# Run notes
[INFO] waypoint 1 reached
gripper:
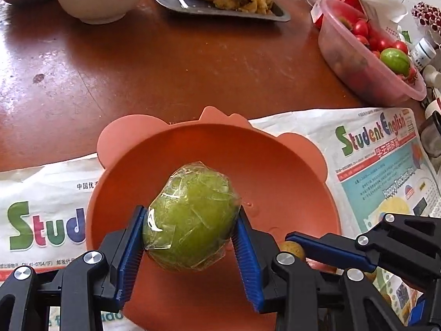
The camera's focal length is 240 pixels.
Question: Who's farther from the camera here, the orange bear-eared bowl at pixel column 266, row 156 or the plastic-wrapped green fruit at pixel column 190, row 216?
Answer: the orange bear-eared bowl

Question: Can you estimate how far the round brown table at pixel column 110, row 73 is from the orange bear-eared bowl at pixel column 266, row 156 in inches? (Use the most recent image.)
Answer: 5.9 inches

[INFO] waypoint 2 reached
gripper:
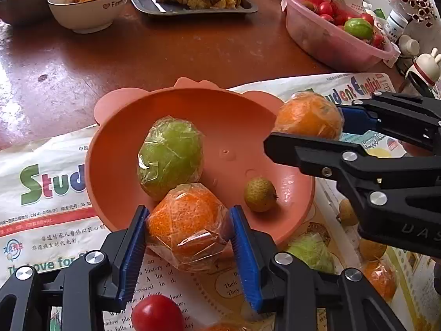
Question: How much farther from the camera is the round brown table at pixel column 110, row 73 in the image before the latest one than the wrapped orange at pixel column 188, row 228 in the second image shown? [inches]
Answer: 4.2 inches

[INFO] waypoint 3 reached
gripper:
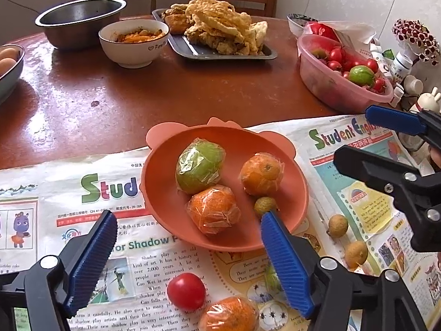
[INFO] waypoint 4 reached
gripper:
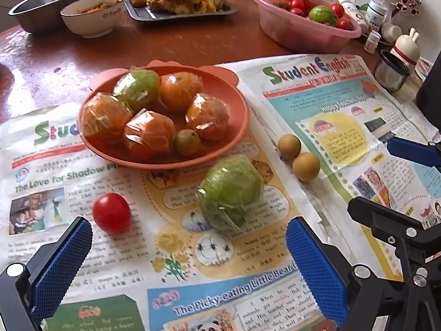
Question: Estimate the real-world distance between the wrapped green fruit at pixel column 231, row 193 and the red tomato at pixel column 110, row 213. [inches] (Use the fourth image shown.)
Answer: 3.2 inches

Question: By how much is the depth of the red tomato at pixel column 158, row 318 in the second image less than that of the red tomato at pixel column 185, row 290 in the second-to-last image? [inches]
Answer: 1.9 inches

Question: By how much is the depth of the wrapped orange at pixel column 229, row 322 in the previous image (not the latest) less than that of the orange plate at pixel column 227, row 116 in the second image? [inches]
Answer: 2.6 inches

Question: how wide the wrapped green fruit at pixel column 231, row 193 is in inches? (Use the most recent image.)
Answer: 1.5 inches

